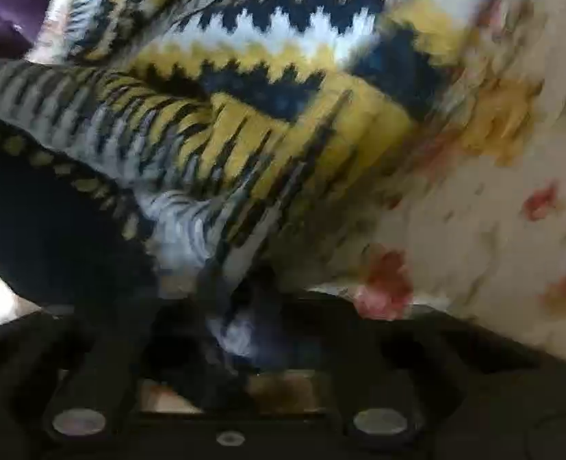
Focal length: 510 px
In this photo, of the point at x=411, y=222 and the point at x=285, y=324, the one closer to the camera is the point at x=285, y=324.
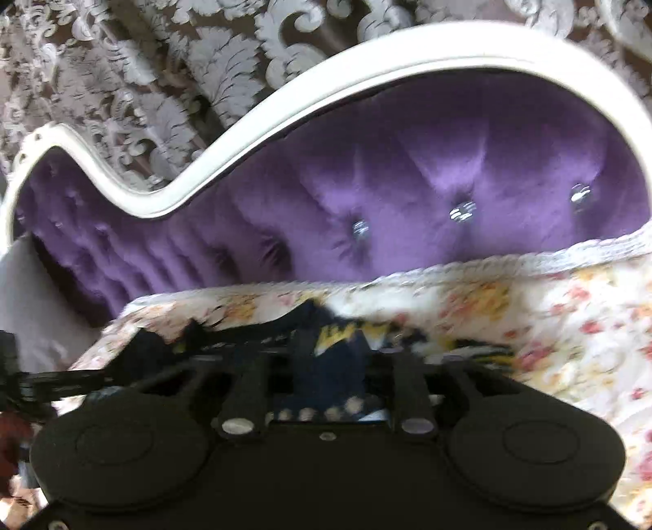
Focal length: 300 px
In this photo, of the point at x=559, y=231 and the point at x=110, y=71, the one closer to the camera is the point at x=559, y=231.
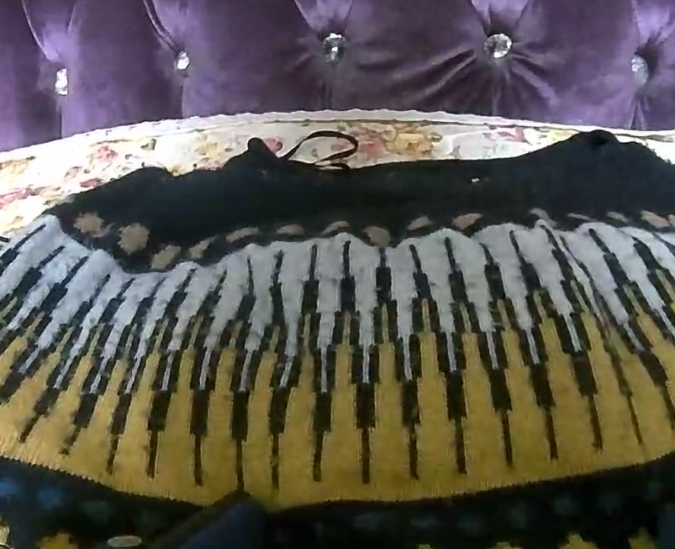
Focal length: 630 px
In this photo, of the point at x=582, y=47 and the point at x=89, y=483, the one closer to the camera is the point at x=89, y=483.
